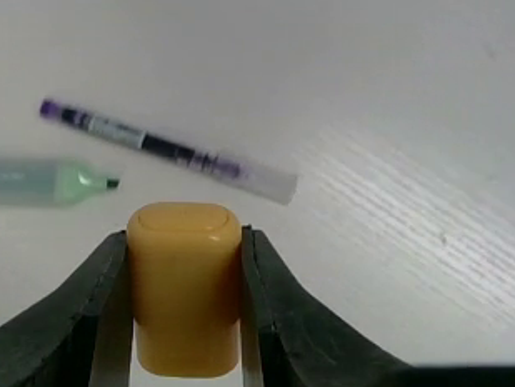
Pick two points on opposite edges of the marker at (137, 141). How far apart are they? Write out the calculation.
Physical size ≈ 13.7 cm
Edge pixels: (40, 111), (293, 190)
Apparent size = √((293 - 40)² + (190 - 111)²) = 265 px
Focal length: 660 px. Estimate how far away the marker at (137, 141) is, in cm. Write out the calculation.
Depth = focal length · physical size / apparent size = 660 · 13.7 / 265 = 34.1 cm
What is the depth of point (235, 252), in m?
0.132
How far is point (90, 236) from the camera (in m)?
0.337
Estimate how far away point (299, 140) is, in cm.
34.7
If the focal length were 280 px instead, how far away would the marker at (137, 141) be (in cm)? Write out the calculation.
Depth = focal length · physical size / apparent size = 280 · 13.7 / 265 = 14.5 cm
